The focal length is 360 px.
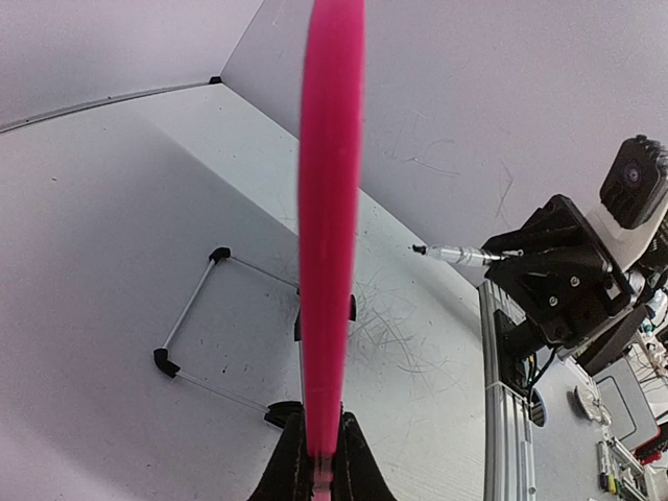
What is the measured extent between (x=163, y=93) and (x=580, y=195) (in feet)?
2.639

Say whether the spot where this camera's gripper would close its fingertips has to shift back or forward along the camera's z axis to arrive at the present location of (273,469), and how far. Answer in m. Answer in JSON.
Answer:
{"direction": "back", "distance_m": 0.029}

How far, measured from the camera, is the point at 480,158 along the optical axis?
2.047 feet

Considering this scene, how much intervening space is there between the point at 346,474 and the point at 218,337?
0.847ft

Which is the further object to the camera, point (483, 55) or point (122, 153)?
point (483, 55)

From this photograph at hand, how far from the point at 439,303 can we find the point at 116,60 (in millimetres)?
644

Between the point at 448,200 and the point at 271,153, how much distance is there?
13.97 inches

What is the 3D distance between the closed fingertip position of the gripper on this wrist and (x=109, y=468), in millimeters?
191

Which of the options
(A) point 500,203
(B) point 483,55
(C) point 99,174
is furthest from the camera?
(A) point 500,203

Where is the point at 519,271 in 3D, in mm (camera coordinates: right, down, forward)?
(113, 16, 185)

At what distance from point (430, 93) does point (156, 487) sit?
69.1 cm

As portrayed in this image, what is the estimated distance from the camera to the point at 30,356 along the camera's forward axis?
18.5 cm

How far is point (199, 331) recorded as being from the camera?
0.293 metres

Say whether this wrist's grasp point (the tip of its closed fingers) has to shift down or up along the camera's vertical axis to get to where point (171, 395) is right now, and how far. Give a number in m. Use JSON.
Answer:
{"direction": "down", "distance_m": 0.064}

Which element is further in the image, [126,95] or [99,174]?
[126,95]

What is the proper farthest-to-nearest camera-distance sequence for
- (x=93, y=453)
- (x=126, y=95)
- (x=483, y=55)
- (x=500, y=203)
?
(x=500, y=203) > (x=483, y=55) > (x=126, y=95) > (x=93, y=453)

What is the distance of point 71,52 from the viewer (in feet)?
1.070

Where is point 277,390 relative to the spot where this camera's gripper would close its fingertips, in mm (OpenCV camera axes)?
(-43, 80, 204)

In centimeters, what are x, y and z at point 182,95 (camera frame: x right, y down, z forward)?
(-25.2, -26.2, 55.6)

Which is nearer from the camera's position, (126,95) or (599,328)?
(599,328)

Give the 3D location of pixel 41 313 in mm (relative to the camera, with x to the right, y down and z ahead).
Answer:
(-218, 54, 210)

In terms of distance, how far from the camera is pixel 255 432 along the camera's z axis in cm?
25.8

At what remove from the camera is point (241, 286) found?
35.8cm

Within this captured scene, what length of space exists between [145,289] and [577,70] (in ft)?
2.454

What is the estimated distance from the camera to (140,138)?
416mm

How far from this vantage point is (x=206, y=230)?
38.1cm

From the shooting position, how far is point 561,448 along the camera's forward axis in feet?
1.599
